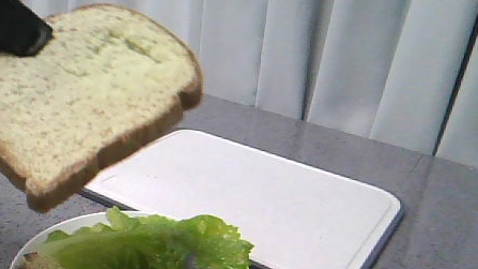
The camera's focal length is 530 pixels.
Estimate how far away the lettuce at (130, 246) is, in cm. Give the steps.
Physical size ≈ 15.7 cm
Endpoints: (46, 239), (248, 256)
Size in pixels = √((248 - 46)² + (256 - 239)²) = 203 px
Depth = focal length × physical size / size in pixels = 530 × 15.7 / 203 = 41.0 cm
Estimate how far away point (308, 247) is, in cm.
48.5
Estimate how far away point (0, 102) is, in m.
0.285
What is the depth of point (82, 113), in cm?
28.6
